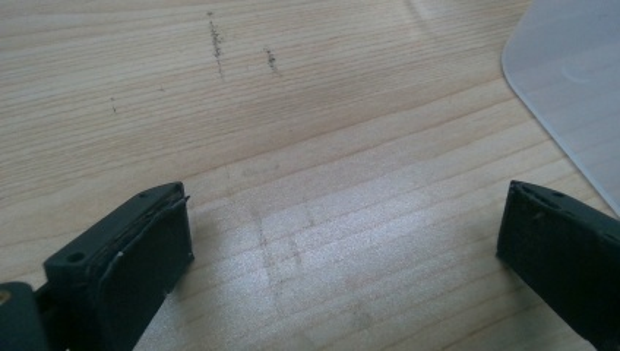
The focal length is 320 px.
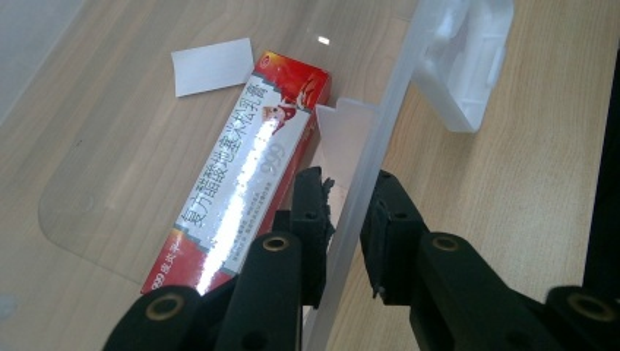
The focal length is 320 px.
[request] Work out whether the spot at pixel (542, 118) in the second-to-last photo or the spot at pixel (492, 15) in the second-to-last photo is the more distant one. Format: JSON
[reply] {"estimate": "spot at pixel (492, 15) in the second-to-last photo"}
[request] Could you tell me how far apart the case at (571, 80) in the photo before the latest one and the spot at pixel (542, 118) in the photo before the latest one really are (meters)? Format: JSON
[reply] {"estimate_m": 0.025}
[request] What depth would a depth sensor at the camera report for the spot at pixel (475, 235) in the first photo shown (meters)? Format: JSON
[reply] {"estimate_m": 0.100}
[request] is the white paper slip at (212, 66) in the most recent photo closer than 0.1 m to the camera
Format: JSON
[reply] {"estimate": false}
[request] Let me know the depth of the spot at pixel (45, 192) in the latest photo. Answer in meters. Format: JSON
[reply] {"estimate_m": 0.194}
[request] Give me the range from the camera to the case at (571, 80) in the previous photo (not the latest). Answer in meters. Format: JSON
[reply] {"estimate_m": 0.126}
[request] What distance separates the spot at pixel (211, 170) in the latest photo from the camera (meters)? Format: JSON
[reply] {"estimate_m": 0.165}
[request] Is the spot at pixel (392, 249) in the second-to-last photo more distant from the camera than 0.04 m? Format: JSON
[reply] {"estimate": true}
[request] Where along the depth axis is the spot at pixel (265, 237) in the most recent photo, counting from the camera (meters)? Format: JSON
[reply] {"estimate_m": 0.076}
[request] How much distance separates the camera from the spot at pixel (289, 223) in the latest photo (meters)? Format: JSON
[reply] {"estimate_m": 0.079}
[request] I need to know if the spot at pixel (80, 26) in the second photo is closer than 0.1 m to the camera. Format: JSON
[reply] {"estimate": false}
